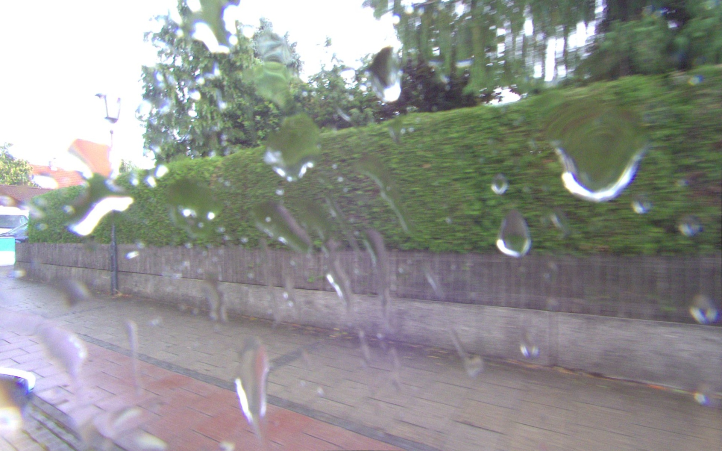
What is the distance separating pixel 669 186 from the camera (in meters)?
2.99

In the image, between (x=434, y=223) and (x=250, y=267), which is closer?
(x=434, y=223)

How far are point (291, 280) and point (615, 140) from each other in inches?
161

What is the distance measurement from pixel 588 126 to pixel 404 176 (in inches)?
71.2

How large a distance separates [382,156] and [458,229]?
1.23 meters

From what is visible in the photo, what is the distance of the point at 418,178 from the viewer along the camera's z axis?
4140mm

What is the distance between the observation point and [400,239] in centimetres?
429

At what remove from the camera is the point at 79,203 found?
920 centimetres

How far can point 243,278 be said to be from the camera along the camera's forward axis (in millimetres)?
5832

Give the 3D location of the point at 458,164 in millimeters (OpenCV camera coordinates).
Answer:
(1028, -698, 3910)

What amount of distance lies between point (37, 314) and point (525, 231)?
769cm

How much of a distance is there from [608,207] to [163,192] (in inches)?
274

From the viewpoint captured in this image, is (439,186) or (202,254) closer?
(439,186)

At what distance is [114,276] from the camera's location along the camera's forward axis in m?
7.84

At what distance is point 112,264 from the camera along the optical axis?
8.28 metres

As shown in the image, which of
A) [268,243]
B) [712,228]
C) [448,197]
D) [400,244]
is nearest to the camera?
[712,228]

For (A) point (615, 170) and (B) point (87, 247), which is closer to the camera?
(A) point (615, 170)

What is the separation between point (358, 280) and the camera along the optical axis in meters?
4.67

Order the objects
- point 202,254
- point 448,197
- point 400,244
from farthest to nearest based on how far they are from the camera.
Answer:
1. point 202,254
2. point 400,244
3. point 448,197

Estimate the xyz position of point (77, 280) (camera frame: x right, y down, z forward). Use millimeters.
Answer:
(-7132, 1168, 9261)

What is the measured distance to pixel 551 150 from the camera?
11.3 feet

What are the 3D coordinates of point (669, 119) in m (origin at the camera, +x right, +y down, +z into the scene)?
(2.48, -0.88, 2.97)

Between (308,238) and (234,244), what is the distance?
5.37 ft
